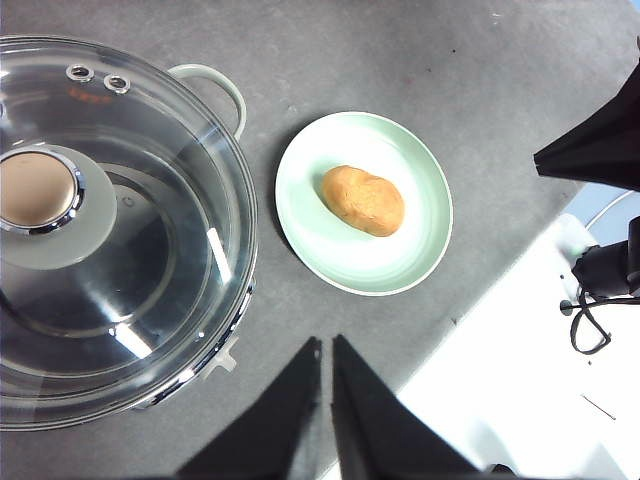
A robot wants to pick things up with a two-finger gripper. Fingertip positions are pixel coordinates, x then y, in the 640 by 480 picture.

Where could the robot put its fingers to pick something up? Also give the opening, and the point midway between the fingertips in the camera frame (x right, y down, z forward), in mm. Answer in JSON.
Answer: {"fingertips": [[350, 242], [359, 165]], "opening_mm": 89, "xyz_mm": [24, -39, 482]}

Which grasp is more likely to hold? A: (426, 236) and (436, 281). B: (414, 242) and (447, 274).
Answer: B

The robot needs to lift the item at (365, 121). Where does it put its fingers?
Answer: [[252, 194], [306, 206]]

